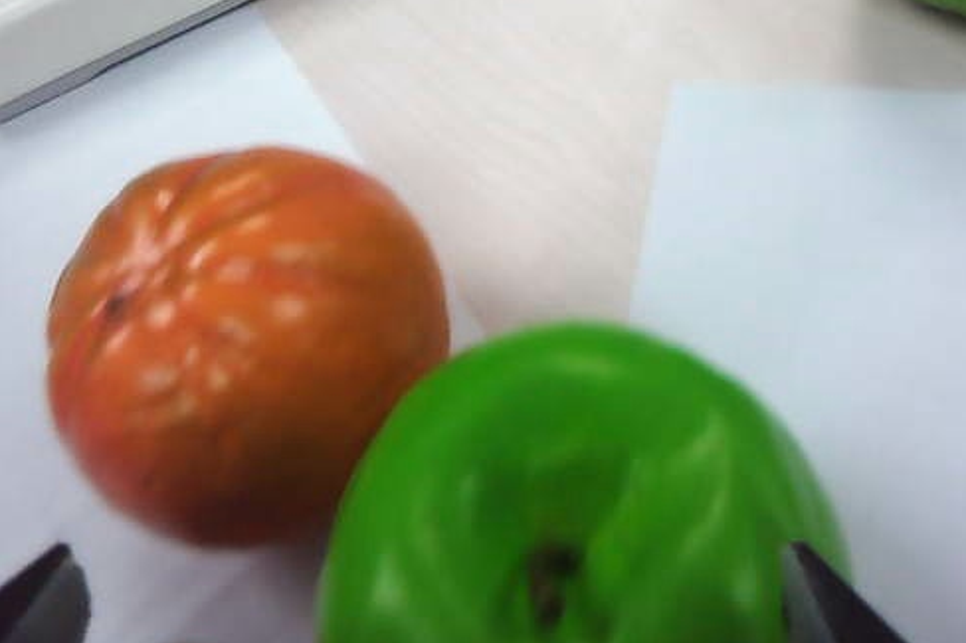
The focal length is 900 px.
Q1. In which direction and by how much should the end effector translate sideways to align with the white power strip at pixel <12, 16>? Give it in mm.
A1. left 149 mm

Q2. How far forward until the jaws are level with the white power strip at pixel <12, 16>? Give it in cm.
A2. 20.1 cm

